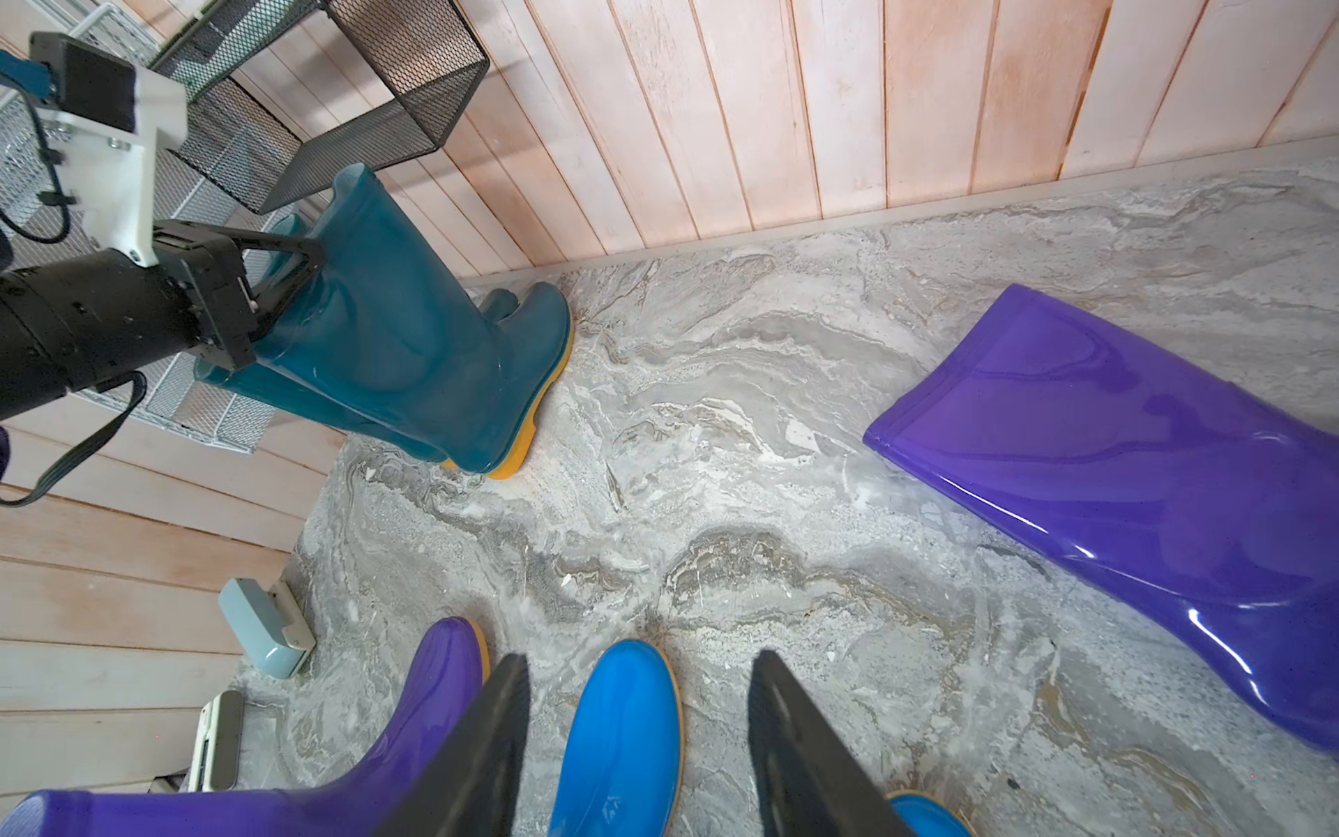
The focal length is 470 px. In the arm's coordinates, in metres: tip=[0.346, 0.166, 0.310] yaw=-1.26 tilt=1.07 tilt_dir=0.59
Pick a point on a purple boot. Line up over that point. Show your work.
Purple boot: at (1130, 493)
Where the gripper would land: (836, 708)
Offset right in the picture: about 0.182 m
Offset up in the picture: about 0.098 m
Picture right, in the arm's axes = (cos(yaw), sin(yaw)) = (cos(-1.26), sin(-1.26)) = (0.306, -0.952)
Picture up, in the arm's axes = (-sin(yaw), cos(yaw)) = (0.952, 0.306)
Move = offset right * picture right + offset up * picture up = 0.182 * (0.306, -0.952) + 0.098 * (0.952, 0.306) = (0.149, -0.143) m
Goal = tip + move = (0.346, 0.166) + (0.149, -0.143) = (0.495, 0.023) m
Distance to move = sqrt(0.149^2 + (-0.143)^2) = 0.207 m
Lined up already (within 0.02 m)? 0.207 >= 0.02, so no
